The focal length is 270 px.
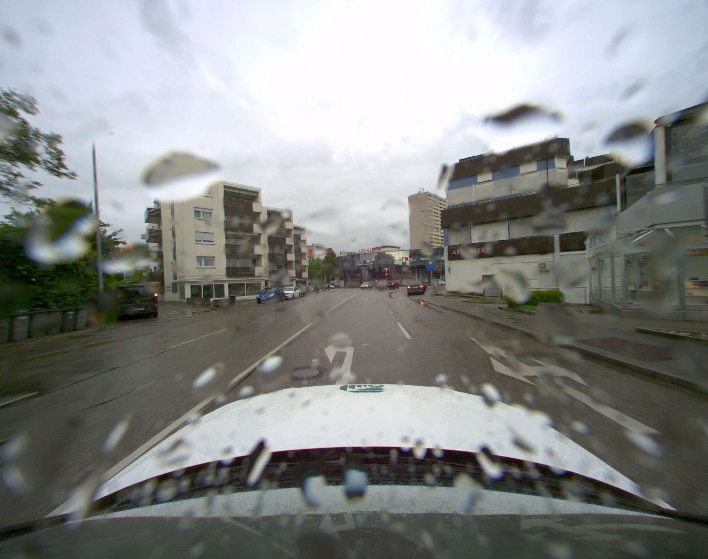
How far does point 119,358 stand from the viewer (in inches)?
262

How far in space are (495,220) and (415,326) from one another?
2319 centimetres

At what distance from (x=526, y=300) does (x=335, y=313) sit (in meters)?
8.55

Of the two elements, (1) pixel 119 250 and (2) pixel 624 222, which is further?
(1) pixel 119 250

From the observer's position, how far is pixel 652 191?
9.62m

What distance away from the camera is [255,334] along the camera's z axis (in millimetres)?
8565

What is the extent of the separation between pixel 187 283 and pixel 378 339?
30.1m

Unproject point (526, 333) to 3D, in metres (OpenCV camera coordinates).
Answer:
(4.81, 1.50, 7.53)

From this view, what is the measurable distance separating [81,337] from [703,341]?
17.1 meters

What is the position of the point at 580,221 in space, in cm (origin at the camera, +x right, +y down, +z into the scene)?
(1980, -503, 2358)

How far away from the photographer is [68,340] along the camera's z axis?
9395mm

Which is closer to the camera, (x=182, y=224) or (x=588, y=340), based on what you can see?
(x=588, y=340)

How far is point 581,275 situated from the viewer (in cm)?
2007

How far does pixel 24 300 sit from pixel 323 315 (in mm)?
11680

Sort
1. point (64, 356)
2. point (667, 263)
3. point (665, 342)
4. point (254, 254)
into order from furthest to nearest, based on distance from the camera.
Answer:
point (254, 254), point (667, 263), point (64, 356), point (665, 342)

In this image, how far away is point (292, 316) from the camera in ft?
42.1

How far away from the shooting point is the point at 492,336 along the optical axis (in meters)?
7.36

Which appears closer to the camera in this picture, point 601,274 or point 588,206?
point 601,274

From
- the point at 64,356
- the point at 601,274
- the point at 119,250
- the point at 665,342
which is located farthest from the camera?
the point at 119,250

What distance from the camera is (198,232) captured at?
31435 mm

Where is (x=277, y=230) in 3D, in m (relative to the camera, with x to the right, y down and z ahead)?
(-13.45, -8.41, 48.02)

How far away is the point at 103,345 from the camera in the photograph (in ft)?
28.0

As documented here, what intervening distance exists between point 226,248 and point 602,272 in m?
34.0
